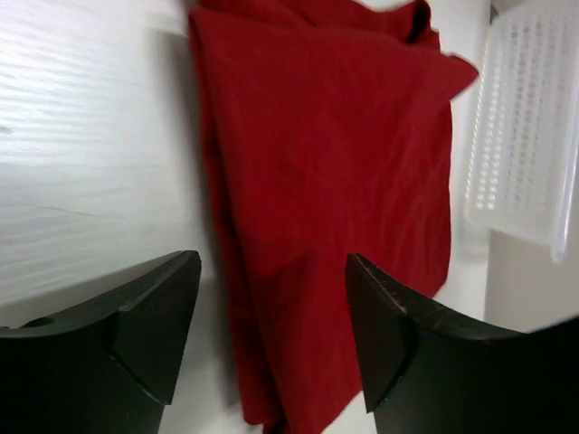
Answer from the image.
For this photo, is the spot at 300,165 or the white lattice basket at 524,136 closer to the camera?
That would be the spot at 300,165.
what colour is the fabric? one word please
red
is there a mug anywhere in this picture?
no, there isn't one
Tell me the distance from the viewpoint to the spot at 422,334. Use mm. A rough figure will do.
Looks like 67 mm.
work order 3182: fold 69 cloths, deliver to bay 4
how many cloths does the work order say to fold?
69 cloths
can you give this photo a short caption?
folded cloth between gripper fingers
